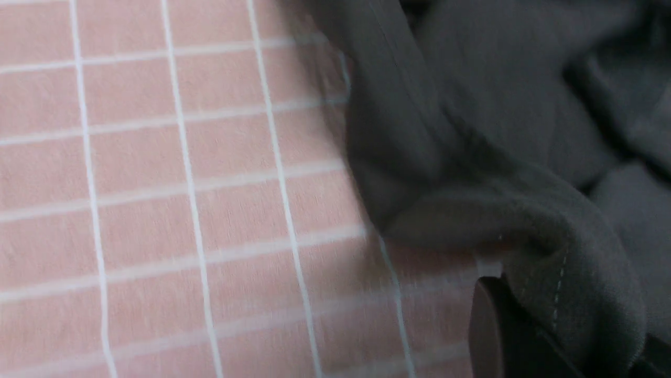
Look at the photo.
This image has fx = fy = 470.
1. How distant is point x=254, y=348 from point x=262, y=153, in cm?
10.4 centimetres.
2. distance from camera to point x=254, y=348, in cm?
24.1 centimetres.
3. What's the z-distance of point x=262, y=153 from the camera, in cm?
26.2 centimetres.
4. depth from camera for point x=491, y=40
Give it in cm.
27.3 centimetres.
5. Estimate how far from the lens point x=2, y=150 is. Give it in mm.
242 millimetres.
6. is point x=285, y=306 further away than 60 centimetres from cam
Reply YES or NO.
NO.
